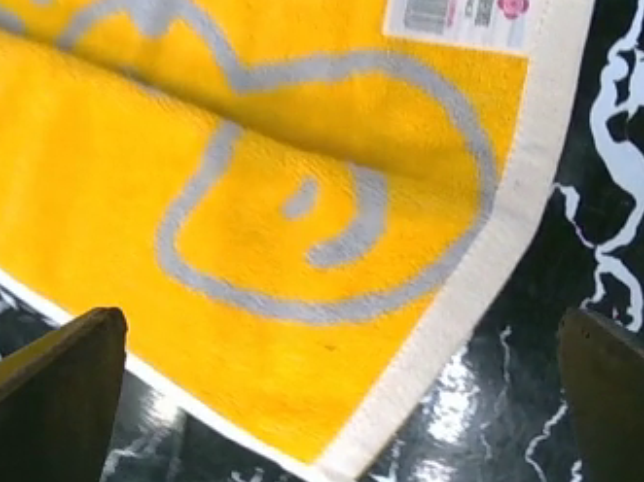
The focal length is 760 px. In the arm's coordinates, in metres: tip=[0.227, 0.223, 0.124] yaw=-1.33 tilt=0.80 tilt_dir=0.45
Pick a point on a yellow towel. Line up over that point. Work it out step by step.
Yellow towel: pixel (213, 47)
Spot straight below the gripper: (410, 257)
Offset right in the picture ≈ -0.065 m
Offset up in the picture ≈ 0.071 m
Picture right, in the arm's axes = (cos(yaw), sin(yaw)) = (cos(-1.33), sin(-1.33)) = (0.238, -0.971)
Picture up, in the arm's axes = (-sin(yaw), cos(yaw)) = (0.971, 0.238)
Move = offset right × picture right + offset up × picture up = -0.065 × (0.238, -0.971) + 0.071 × (0.971, 0.238) = (0.053, 0.080) m
New position = tip + move = (0.227, 0.223) + (0.053, 0.080) = (0.280, 0.303) m
Distance to move = √(0.053² + 0.080²) = 0.096 m
Lined up already (within 0.02 m)? 0.096 ≥ 0.02, so no
